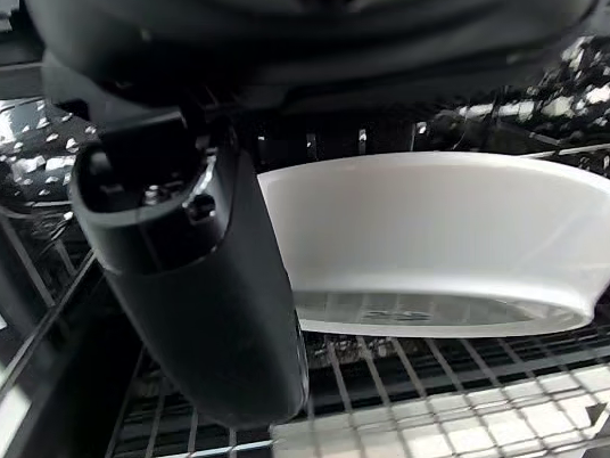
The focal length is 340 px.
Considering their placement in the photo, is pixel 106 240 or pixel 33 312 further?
pixel 33 312

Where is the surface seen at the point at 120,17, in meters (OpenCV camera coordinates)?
(-0.026, -0.030, 0.047)

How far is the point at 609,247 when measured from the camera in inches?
5.58

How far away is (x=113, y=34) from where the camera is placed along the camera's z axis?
4.9cm

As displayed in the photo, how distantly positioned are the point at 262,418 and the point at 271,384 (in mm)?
13

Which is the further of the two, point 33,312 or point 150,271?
point 33,312

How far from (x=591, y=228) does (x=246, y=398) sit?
0.450ft

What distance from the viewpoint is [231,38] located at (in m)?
0.049

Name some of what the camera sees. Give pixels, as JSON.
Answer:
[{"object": "white bowl", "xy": [447, 248]}]

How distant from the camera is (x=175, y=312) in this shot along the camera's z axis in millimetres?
67

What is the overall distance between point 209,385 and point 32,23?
0.520 ft

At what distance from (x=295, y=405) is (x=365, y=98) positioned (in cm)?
8.2

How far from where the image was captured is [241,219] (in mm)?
66

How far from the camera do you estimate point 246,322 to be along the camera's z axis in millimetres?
73

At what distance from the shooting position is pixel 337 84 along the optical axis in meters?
0.062

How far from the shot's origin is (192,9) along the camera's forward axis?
0.045 metres

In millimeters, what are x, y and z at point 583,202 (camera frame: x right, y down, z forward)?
(96, -9, 124)

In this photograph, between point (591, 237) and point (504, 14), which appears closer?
point (504, 14)
